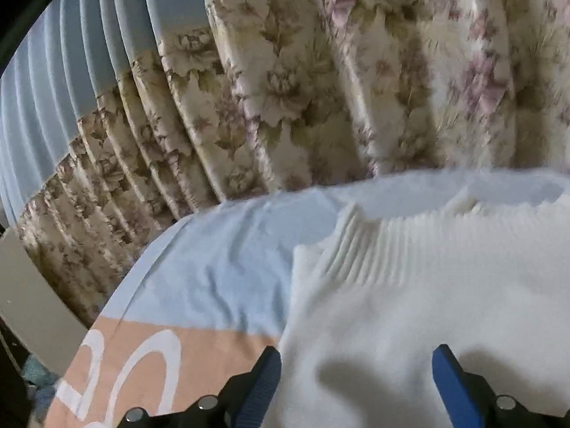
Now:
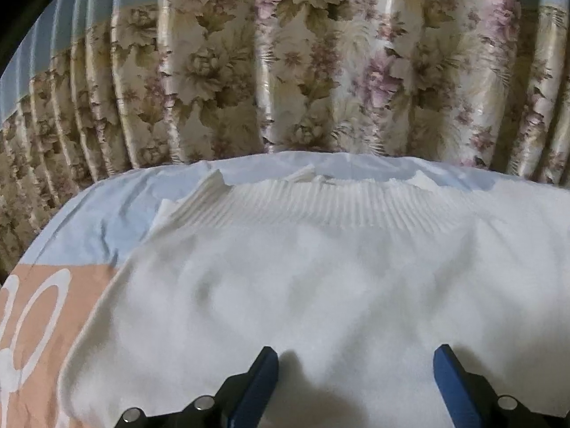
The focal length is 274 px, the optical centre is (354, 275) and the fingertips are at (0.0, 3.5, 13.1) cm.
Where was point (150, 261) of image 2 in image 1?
[320, 344]
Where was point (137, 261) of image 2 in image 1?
[301, 340]
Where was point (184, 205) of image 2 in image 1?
[335, 255]
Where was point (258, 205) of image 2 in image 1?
[422, 247]
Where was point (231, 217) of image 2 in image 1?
[399, 267]
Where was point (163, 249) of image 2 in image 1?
[333, 326]
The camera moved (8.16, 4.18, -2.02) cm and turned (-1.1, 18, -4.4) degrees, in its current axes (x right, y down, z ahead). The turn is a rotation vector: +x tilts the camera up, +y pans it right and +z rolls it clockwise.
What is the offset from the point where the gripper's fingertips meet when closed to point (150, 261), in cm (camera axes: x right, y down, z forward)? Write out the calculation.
In image 1: (320, 344)
Lens distortion: large, but it has little effect on this depth
Without the rotation = (320, 344) rotated by (1.1, -18, 4.4) degrees = (221, 338)
Parallax in y = 338 − 261 = 77 px
Pixels from centre = 338 − 275 = 63 px
Depth = (focal length × move down − pixels from centre × move ahead) / parallax = (274 × 4.18 − 63 × (-2.02)) / 77 = (1145.32 − (-127.26)) / 77 = 1272.58 / 77 = 16.5 cm
Right of the camera ≈ -15.4 cm
Down from the camera ≈ -1.1 cm
From the fingertips = (right, down, depth) − fingertips = (-15.4, -1.1, 16.5) − (0.0, 3.5, 13.1) = (-15.4, -4.6, 3.4) cm
Would closing now pinch that exact spot? no
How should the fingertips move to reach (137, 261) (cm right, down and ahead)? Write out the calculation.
In image 1: (301, 340)
Lens distortion: too large to triangulate
Estimated depth ≈ 15.6 cm
Right of the camera ≈ -16.1 cm
Down from the camera ≈ -1.1 cm
From the fingertips = (right, down, depth) − fingertips = (-16.1, -1.1, 15.6) − (0.0, 3.5, 13.1) = (-16.1, -4.6, 2.5) cm
Would closing now pinch that exact spot? no
